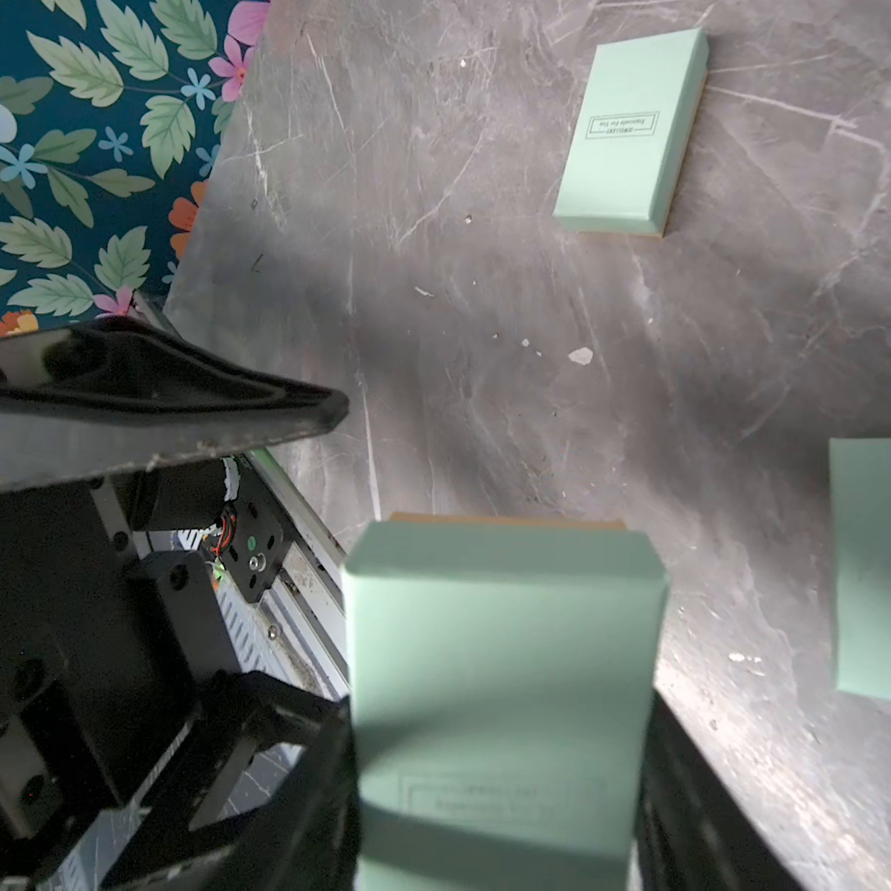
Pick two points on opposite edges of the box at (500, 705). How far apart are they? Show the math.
True span ~ 4.9 cm
Opposite edges: (350, 705), (652, 705)
Apparent span = 652 - 350 = 302 px
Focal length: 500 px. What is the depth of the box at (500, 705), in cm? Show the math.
Distance = focal length * true span / apparent span = 500 * 4.9 / 302 = 8.1 cm
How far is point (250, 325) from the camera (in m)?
0.452
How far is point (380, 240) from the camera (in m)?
0.361
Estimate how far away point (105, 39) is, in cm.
47.7
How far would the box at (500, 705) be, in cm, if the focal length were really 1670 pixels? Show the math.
Distance = focal length * true span / apparent span = 1670 * 4.9 / 302 = 27.1 cm
